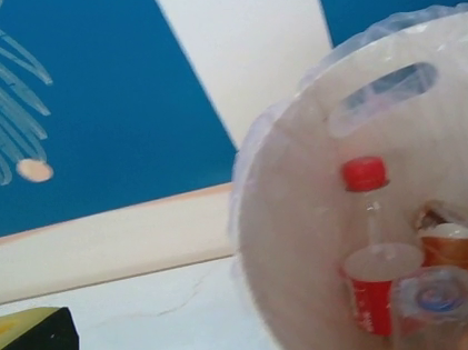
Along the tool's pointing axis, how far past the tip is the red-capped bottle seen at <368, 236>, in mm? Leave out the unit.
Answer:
201
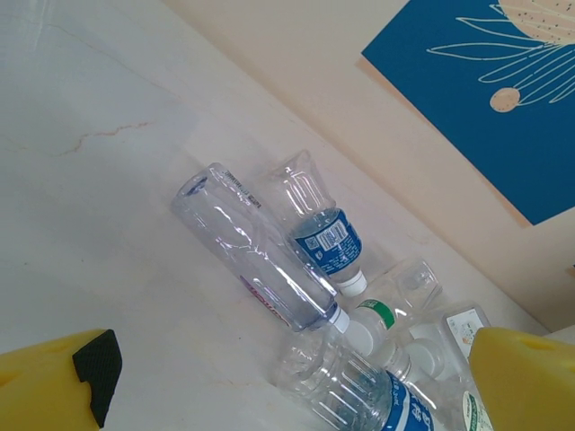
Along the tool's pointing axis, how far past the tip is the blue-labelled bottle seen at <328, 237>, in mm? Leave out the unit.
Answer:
226
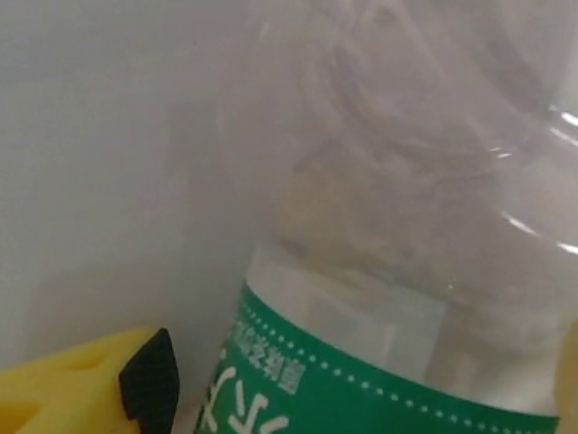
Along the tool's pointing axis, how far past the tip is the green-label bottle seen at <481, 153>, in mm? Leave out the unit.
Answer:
19
